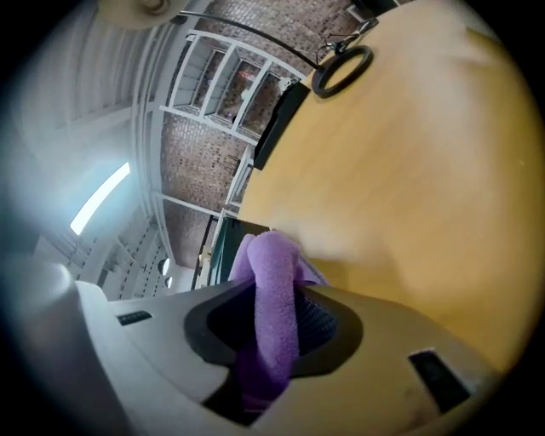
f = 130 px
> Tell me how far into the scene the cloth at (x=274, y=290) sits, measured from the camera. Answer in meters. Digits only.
0.081
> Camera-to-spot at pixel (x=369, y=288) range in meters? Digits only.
0.069
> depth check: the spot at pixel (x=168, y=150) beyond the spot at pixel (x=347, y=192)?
Yes
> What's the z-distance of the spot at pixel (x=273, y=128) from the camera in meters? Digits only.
0.351
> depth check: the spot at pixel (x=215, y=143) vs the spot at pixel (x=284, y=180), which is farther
spot at pixel (x=215, y=143)
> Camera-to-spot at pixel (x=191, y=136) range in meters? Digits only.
1.948
